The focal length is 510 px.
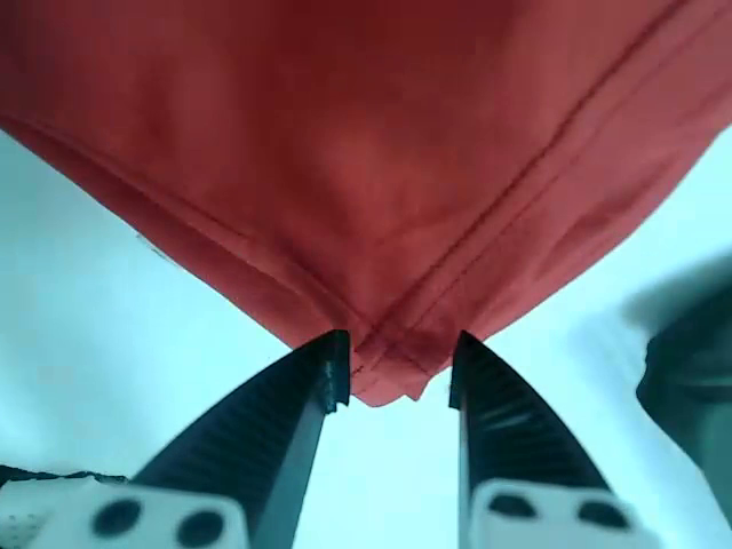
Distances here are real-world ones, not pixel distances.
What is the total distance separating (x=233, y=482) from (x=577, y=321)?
118 mm

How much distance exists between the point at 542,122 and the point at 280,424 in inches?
3.89

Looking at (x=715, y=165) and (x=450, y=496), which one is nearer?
(x=715, y=165)

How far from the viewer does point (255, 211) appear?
0.517 ft

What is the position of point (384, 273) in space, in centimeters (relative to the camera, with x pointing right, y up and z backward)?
(0.2, 0.0, -15.9)

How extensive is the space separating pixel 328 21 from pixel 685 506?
0.213 m

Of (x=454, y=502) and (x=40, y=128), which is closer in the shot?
(x=40, y=128)

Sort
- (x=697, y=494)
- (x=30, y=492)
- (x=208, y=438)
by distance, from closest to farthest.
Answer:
(x=208, y=438)
(x=697, y=494)
(x=30, y=492)

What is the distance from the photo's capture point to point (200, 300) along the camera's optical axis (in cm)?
17.3

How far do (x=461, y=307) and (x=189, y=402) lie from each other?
0.113 m

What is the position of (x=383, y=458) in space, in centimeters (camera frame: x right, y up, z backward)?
(0.2, -7.2, -20.2)

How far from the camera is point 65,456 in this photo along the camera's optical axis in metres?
0.221

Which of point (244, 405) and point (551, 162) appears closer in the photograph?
point (244, 405)

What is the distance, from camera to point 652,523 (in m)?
0.206

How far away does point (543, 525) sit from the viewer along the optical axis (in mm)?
72

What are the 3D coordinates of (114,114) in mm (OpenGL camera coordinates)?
(-74, 45, -145)

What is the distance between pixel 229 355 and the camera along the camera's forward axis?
0.184 m

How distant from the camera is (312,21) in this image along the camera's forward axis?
0.418ft

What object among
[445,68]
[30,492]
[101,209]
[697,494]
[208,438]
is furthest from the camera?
[30,492]

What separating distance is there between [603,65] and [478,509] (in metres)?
0.107

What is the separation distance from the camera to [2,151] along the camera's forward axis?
0.152 meters

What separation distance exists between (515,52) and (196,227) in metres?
0.105

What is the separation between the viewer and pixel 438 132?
139 millimetres
